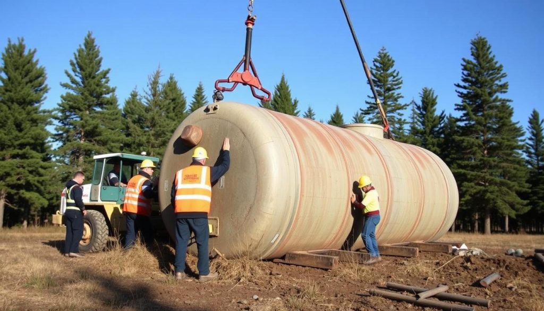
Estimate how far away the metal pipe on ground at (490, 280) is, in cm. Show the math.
Opposite edges: (480, 285), (499, 273)
Real size ~ 34.7 cm
Size in the image = sqrt((499 - 480)**2 + (285 - 273)**2) = 22 px
Focal length ~ 450 px
Distance from the camera = focal length * real size / size in the image = 450 * 34.7 / 22 = 709.8 cm
